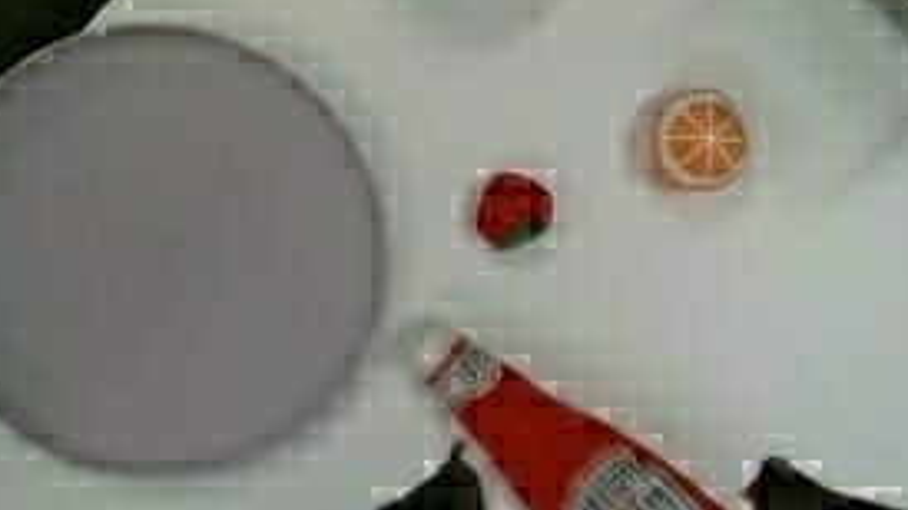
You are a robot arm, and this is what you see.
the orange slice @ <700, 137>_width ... 5.1 centimeters
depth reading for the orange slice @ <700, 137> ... 58.1 centimeters
